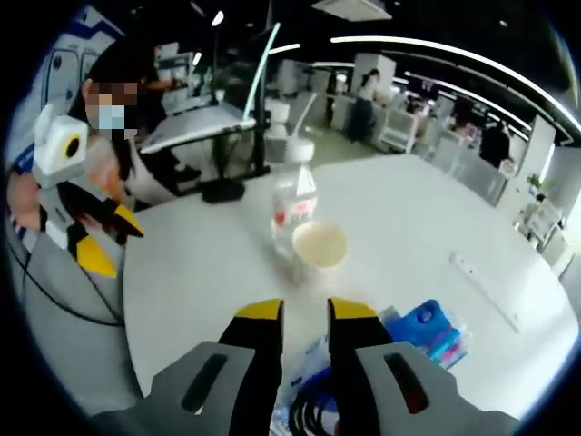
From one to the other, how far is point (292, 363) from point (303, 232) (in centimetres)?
16.2

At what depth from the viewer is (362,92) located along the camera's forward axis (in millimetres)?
2789

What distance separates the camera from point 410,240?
0.35 meters

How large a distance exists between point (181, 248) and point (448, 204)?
2.363 ft

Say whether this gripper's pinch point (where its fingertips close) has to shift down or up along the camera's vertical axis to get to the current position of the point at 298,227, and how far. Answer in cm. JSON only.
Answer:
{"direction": "up", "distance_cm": 3.7}

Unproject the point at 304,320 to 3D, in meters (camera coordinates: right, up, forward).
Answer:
(0.006, -0.136, 0.217)

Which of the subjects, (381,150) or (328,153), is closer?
(328,153)

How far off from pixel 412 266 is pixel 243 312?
31.4 cm

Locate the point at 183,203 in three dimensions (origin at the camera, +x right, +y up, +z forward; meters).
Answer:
(-0.259, 0.020, 0.375)

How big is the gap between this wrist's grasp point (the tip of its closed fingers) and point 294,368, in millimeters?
119

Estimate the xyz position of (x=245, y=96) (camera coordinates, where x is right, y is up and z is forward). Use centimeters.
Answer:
(-12.1, 25.9, 36.1)

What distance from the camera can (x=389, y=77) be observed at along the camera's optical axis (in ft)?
8.50

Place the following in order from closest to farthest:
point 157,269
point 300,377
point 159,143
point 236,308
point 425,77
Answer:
point 300,377
point 236,308
point 157,269
point 159,143
point 425,77

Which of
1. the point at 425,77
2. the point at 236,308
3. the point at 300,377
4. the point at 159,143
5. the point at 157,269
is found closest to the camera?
the point at 300,377

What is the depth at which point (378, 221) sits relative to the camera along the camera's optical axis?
0.39m

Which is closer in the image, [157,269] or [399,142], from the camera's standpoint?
[157,269]

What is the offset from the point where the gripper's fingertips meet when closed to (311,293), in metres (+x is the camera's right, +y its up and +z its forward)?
(0.005, -0.056, 0.121)

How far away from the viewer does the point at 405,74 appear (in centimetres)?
237.1

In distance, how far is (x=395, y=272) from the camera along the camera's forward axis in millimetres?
282

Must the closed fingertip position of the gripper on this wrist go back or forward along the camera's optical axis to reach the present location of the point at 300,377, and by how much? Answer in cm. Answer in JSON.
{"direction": "forward", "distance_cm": 2.3}

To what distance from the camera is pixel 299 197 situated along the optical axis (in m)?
0.23

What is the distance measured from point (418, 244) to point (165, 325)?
0.46 meters

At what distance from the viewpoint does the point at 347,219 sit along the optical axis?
38.4cm

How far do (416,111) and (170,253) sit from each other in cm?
326.1

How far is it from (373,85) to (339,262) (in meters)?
3.50

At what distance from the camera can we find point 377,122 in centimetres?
289.8

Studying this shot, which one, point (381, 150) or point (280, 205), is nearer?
point (280, 205)
